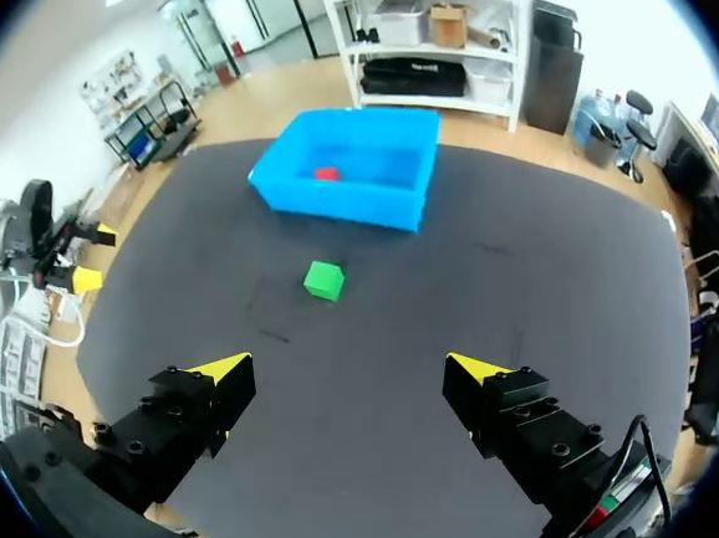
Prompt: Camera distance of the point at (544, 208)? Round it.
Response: 29 centimeters

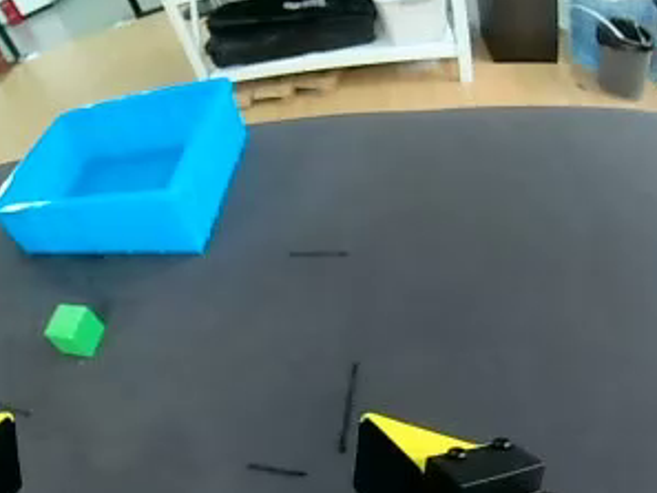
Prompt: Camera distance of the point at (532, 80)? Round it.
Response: 167 centimeters

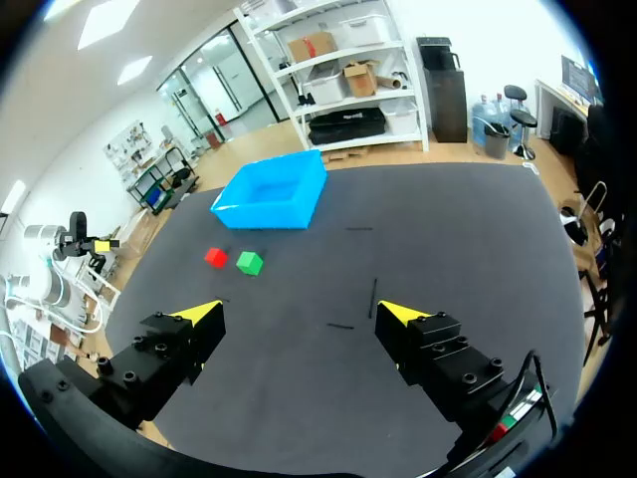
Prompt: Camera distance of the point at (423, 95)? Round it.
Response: 143 centimeters

